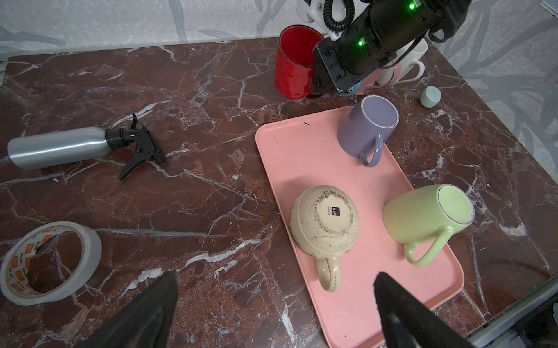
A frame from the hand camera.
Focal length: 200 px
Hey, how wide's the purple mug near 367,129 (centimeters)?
8.0 cm or so.
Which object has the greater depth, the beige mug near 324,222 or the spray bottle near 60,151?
The spray bottle is the farther one.
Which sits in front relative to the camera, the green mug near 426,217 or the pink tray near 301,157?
The closer one is the green mug.
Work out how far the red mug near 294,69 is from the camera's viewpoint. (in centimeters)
Its depth is about 33.3 cm.
